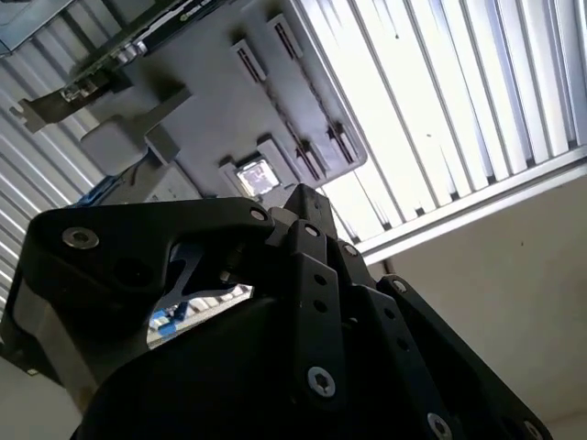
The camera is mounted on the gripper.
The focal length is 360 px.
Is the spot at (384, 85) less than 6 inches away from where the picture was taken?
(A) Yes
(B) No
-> B
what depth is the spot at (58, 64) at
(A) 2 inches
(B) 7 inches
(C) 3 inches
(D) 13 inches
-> D
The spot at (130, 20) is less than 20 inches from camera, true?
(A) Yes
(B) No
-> A
